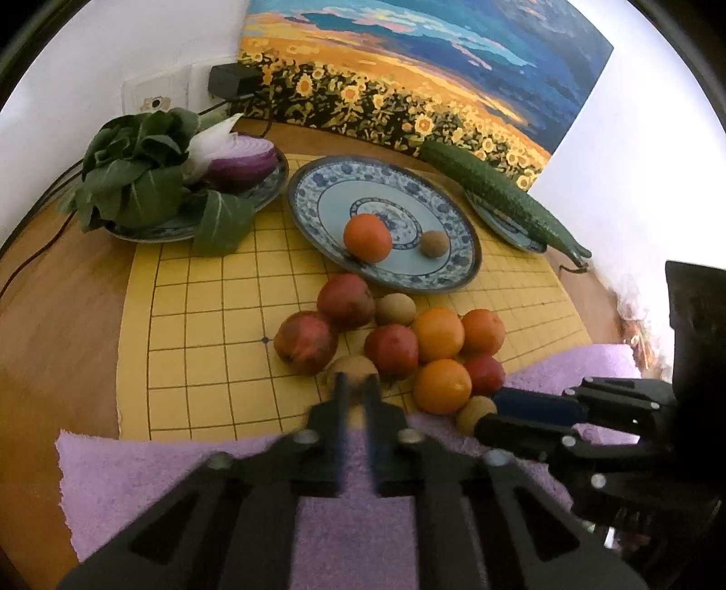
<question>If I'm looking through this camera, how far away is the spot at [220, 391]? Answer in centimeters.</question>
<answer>That's 12.9 cm.</answer>
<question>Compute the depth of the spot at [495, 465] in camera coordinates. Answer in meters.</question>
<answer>0.064 m.</answer>
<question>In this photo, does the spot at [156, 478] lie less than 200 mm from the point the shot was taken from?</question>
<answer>yes</answer>
